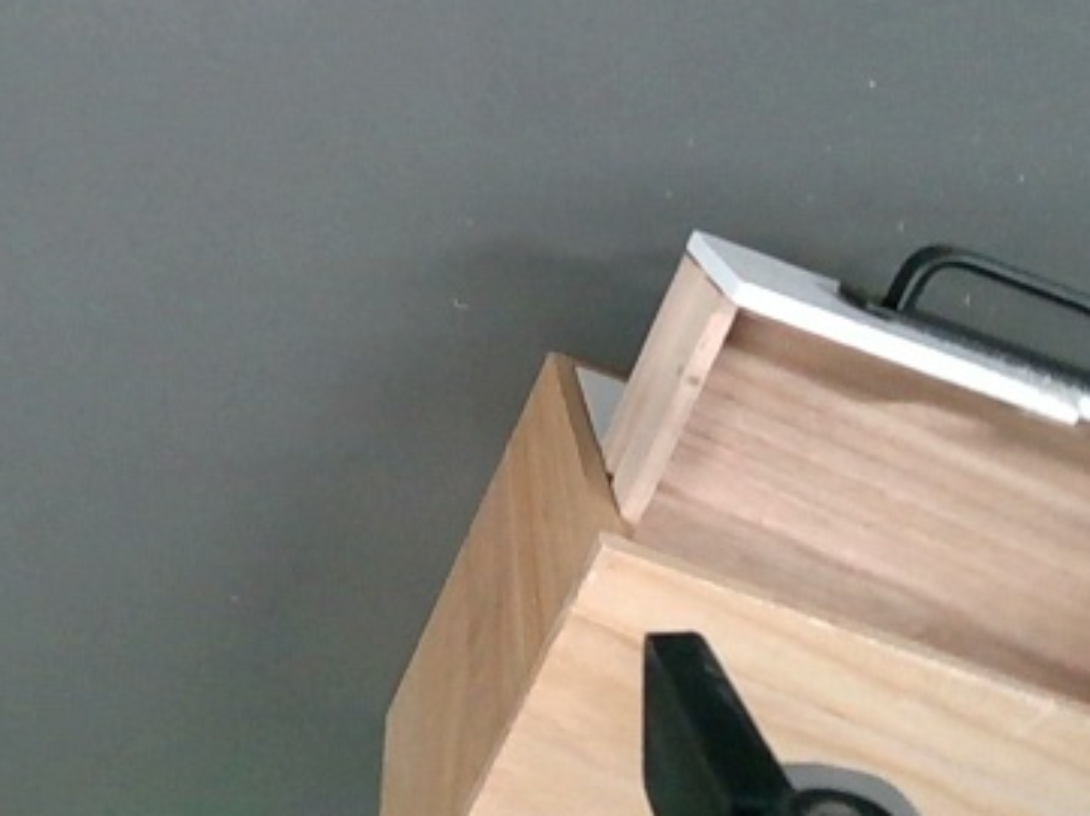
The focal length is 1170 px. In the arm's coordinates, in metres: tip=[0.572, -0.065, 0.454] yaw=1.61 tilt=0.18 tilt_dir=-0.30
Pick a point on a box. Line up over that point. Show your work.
Box: at (793, 727)
Where the gripper would land: (415, 163)
Gap right in the picture ≈ 0.151 m
Gap up in the picture ≈ -0.188 m
Picture right, in the arm's axes = (cos(yaw), sin(yaw)) = (cos(1.61), sin(1.61)) = (-0.039, 0.999)
Picture up, in the arm's axes = (-sin(yaw), cos(yaw)) = (-0.999, -0.039)
Move = gap right × picture right + gap up × picture up = 0.151 × (-0.039, 0.999) + (-0.188) × (-0.999, -0.039) = (0.182, 0.158) m
Target = tip + move = (0.572, -0.065) + (0.182, 0.158) = (0.754, 0.093) m
Distance to move = √(0.182² + 0.158²) = 0.241 m
Lined up before the move (within 0.02 m)? 0.241 ≥ 0.02, so no
